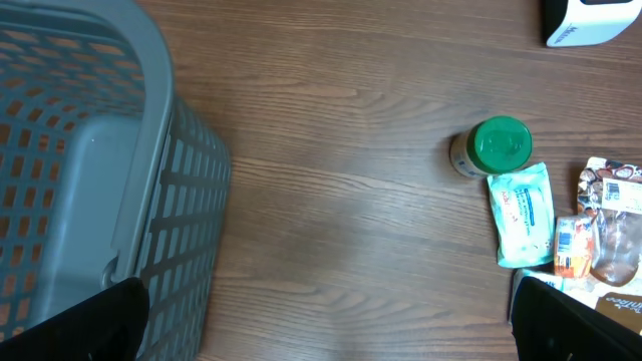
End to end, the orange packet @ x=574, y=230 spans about 0.08 m.
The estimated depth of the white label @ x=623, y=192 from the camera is 0.41 m.
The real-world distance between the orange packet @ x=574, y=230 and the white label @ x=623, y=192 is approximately 0.08 m.
